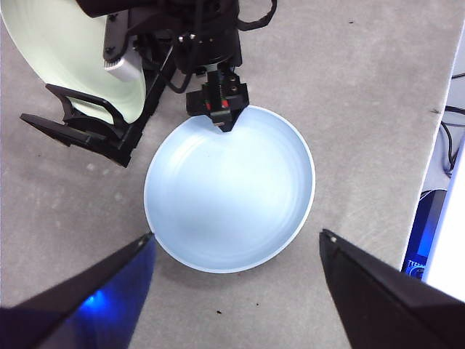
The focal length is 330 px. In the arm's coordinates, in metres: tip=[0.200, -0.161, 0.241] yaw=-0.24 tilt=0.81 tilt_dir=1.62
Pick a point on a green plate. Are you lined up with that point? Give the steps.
Green plate: at (65, 54)
Going straight down, the gripper lands at: (305, 288)
Gap right in the image ~ -0.272 m
Gap up in the image ~ 0.287 m
Image right, in the arm's axes = (cos(yaw), sin(yaw)) = (cos(-0.24), sin(-0.24)) = (0.971, -0.238)
Image up, in the arm's axes = (-sin(yaw), cos(yaw)) = (0.238, 0.971)
Move = gap right * image right + gap up * image up = -0.272 * (0.971, -0.238) + 0.287 * (0.238, 0.971) = (-0.196, 0.343) m
Goal = tip + move = (0.200, -0.161) + (-0.196, 0.343) = (0.004, 0.182) m
Length of the move = sqrt((-0.196)**2 + 0.343**2) = 0.395 m
Lined up (within 0.02 m)? 0.395 >= 0.02, so no
